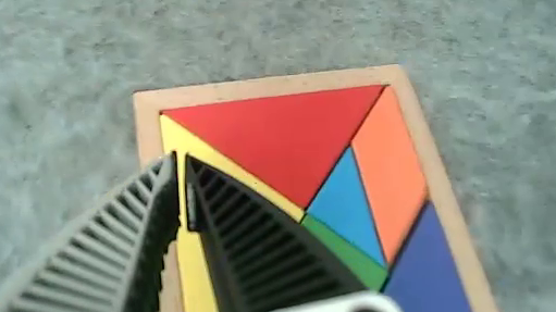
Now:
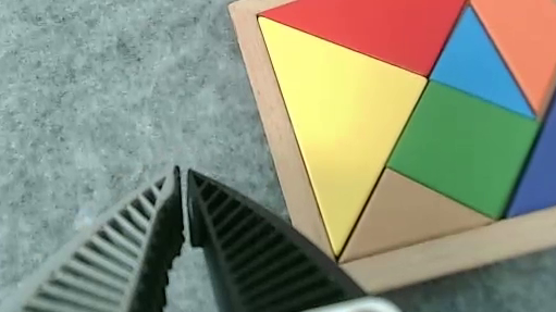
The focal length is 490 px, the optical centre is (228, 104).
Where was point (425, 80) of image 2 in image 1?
[303, 213]
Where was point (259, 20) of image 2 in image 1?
[161, 117]
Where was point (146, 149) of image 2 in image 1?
[18, 230]
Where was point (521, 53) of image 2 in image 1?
[382, 201]
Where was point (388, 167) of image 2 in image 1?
hidden
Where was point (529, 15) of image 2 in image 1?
[394, 166]
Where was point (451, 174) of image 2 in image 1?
hidden
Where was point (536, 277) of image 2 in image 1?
out of view
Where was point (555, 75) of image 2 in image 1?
[405, 227]
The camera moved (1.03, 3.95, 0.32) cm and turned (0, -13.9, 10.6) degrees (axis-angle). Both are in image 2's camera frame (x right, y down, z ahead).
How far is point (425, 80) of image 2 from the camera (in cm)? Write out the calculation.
Same point in image 1: (303, 213)
Lens distortion: small
Corrected for the turn = (303, 213) rotated by (0, 13.9, -10.6) degrees = (452, 193)
Disparity in y = 193 − 80 = 113 px
Pixels from centre = 193 − 104 = 89 px
Depth = (focal length × move down − pixels from centre × move ahead) / disparity = (490 × 3.95 − 89 × 0.32) / 113 = (1935.5 − 28.48) / 113 = 1907.02 / 113 = 16.9 cm
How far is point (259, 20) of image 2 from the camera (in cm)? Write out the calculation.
Same point in image 1: (161, 117)
Lens distortion: small
Corrected for the turn = (161, 117) rotated by (0, 13.9, -10.6) degrees = (283, 118)
Disparity in y = 118 − 20 = 98 px
Pixels from centre = 118 − 104 = 14 px
Depth = (focal length × move down − pixels from centre × move ahead) / disparity = (490 × 3.95 − 14 × 0.32) / 98 = (1935.5 − 4.48) / 98 = 1931.02 / 98 = 19.7 cm
